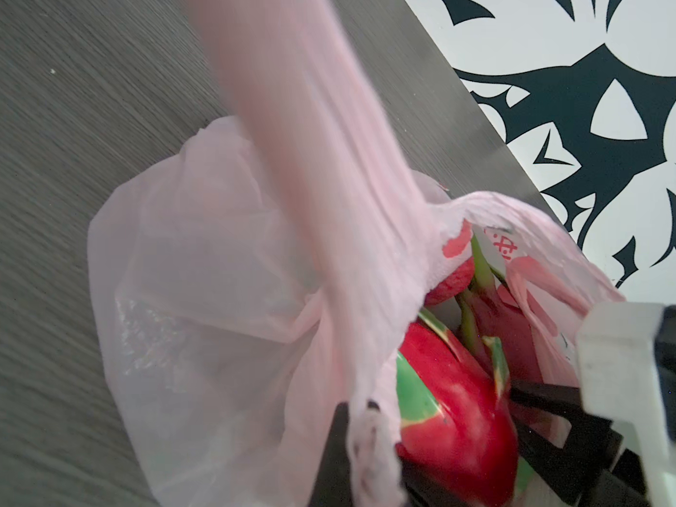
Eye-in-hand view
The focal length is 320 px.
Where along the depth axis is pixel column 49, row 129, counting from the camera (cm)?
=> Around 16.4 cm.
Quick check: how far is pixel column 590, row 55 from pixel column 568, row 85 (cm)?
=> I'd say 4.5 cm.
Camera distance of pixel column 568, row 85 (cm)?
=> I'd estimate 50.7 cm.
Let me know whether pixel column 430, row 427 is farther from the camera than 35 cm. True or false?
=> False
